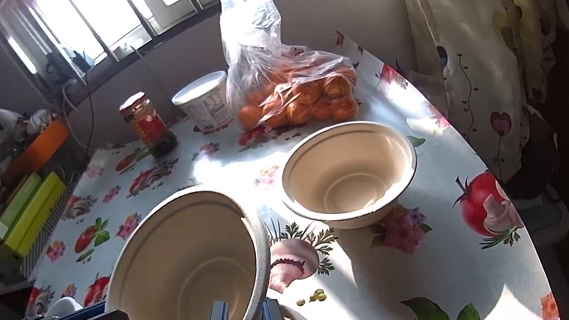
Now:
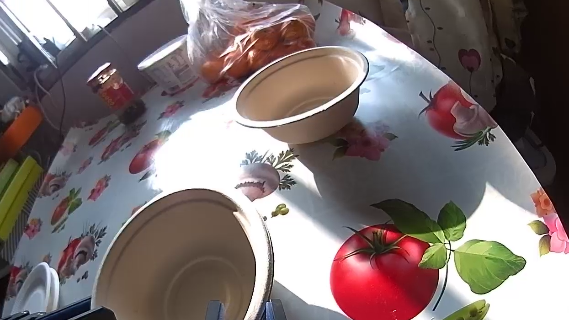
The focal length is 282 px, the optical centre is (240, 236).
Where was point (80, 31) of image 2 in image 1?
[112, 49]
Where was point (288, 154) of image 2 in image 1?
[328, 235]
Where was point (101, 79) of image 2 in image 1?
[134, 109]
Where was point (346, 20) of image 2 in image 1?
[387, 78]
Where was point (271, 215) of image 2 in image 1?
[309, 299]
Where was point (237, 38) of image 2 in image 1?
[278, 88]
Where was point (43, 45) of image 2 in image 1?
[73, 59]
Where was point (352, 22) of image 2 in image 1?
[394, 82]
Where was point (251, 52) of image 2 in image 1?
[291, 105]
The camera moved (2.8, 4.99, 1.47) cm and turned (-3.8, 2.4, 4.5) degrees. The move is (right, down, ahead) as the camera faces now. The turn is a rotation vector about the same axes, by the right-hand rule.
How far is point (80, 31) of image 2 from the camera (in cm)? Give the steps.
Match in image 1: (112, 49)
Lens distortion: too large to triangulate
Depth ≈ 54.2 cm
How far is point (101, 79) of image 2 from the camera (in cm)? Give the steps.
Match in image 1: (134, 109)
Lens distortion: too large to triangulate
Depth ≈ 44.2 cm
